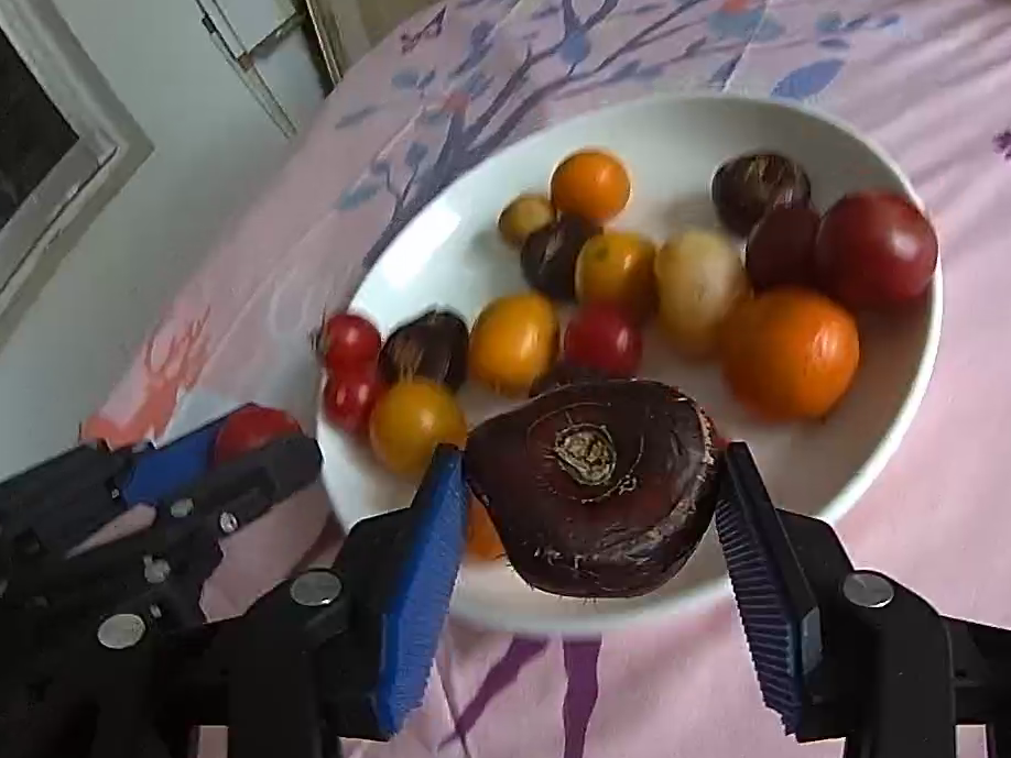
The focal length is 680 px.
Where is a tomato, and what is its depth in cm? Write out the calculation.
Position in the image: (605, 341)
Endpoints: (566, 327), (641, 348)
Size in the image = √((641 − 566)² + (348 − 327)²) = 78 px
Real size ≈ 2.9 cm
Depth = focal length × real size / size in the image = 680 × 2.9 / 78 = 25.3 cm
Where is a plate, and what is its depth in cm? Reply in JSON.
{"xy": [453, 257], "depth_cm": 34.1}
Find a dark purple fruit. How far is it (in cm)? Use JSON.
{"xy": [550, 252], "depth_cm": 29.8}
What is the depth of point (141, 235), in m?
1.133
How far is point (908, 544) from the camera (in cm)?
18.4
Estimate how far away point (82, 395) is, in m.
0.997
